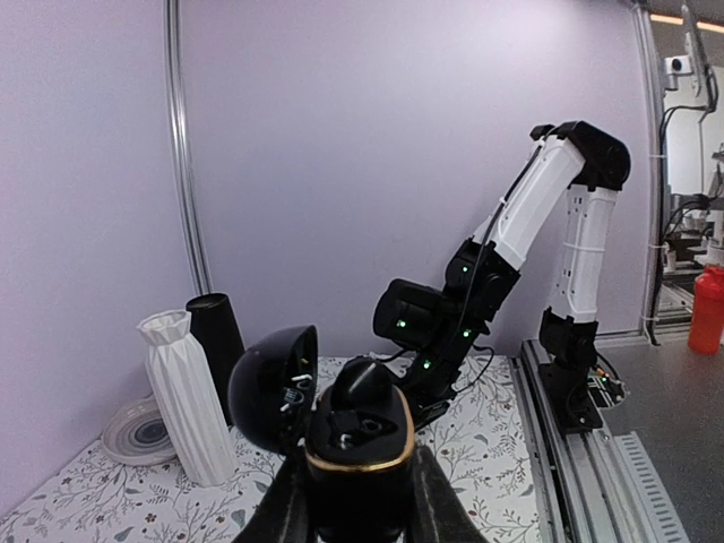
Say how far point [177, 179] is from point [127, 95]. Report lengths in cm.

~23.7cm

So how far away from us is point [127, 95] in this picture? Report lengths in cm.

~65.4cm

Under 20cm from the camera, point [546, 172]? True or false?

False

